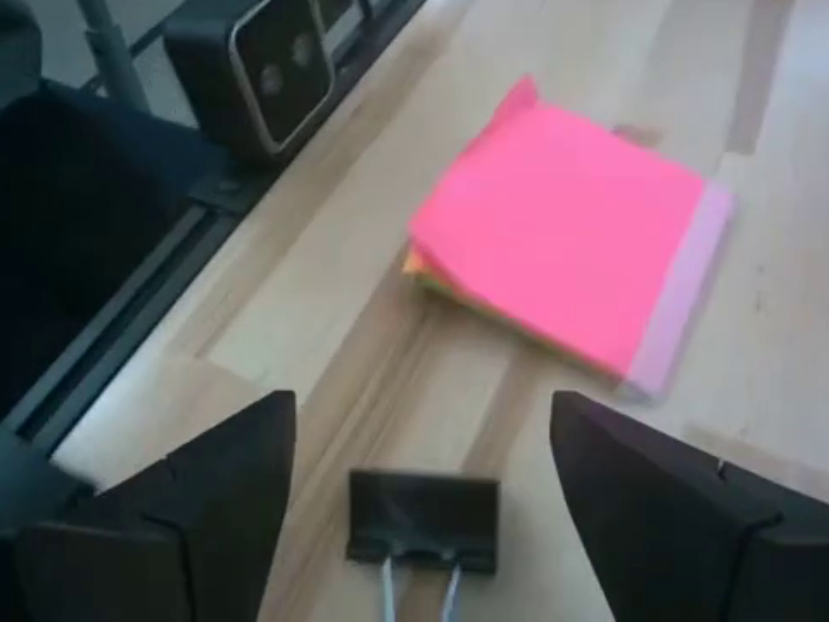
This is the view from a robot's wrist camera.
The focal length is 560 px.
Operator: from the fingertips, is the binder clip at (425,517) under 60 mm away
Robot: Yes
